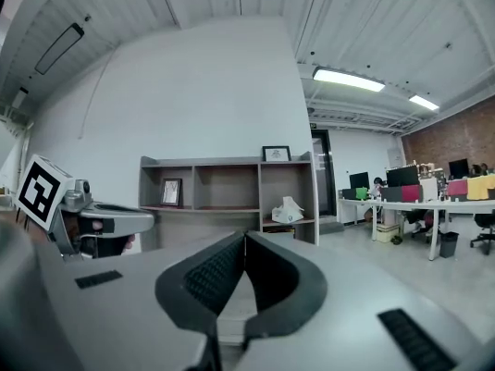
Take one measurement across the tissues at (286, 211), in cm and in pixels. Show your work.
Physical size ≈ 11.6 cm
Edges: (276, 221), (296, 204)
Size in the image = sqrt((296 - 276)^2 + (221 - 204)^2) = 26 px
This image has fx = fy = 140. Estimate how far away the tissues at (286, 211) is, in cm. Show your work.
Depth = focal length * physical size / size in the image = 140 * 11.6 / 26 = 62.5 cm
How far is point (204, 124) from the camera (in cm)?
80.5
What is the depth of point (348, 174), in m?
3.253
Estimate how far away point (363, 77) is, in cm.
133.2
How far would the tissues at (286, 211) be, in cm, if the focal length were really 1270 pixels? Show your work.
Depth = focal length * physical size / size in the image = 1270 * 11.6 / 26 = 566.6 cm
